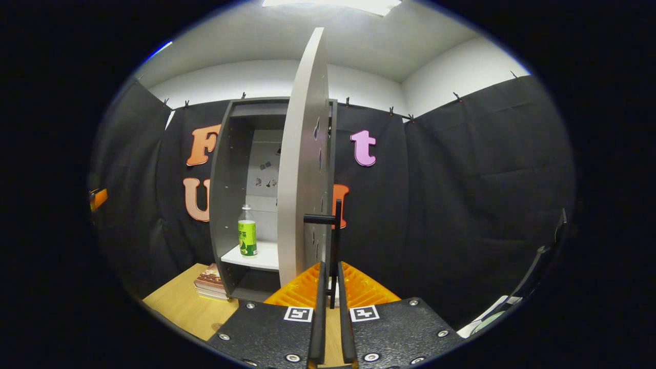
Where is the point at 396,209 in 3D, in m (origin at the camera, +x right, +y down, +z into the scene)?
(0.511, 0.186, 1.142)

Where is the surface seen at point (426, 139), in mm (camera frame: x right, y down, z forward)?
(760, -426, 1055)

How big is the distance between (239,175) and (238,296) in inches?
23.68

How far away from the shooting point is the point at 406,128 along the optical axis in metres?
1.263

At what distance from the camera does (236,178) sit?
623mm

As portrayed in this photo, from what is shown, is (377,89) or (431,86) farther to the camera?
(377,89)

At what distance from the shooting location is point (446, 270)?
67.0cm

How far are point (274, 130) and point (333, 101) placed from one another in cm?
42.1

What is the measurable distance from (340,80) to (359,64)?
1.639 ft

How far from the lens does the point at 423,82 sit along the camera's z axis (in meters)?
1.455

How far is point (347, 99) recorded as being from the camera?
1191 millimetres

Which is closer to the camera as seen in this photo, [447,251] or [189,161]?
[447,251]

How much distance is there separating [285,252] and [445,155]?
1146 mm

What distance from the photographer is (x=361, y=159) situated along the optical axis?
1.138 meters

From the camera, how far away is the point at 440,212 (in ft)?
2.829

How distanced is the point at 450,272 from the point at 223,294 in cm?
120.3

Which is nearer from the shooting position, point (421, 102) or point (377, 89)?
point (421, 102)

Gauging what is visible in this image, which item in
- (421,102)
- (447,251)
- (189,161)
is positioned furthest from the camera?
(421,102)

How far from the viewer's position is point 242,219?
0.511 m

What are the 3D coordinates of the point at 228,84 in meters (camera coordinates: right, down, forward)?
(-1.200, -1.398, 1.302)

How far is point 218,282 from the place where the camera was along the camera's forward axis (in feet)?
1.637

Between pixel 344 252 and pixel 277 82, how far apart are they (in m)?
2.093

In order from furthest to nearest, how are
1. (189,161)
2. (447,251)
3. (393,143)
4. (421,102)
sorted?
(421,102)
(393,143)
(189,161)
(447,251)
